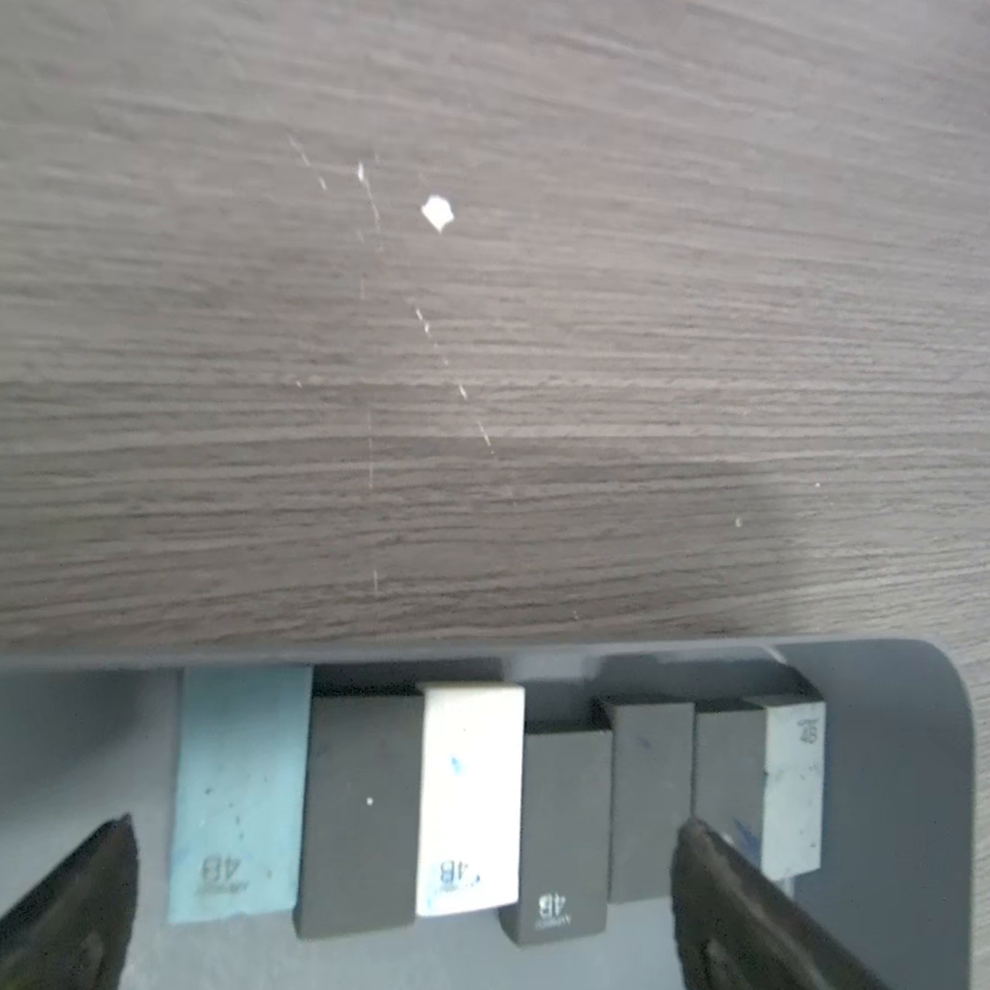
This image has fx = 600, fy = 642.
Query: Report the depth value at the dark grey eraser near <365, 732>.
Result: 12.4cm.
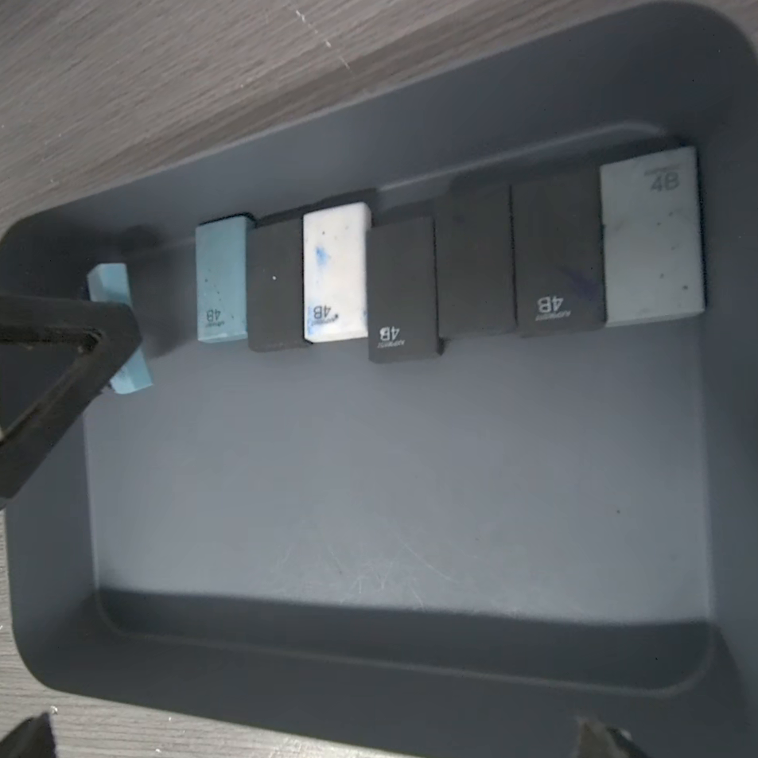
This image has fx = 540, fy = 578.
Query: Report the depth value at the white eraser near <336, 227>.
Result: 19.8cm.
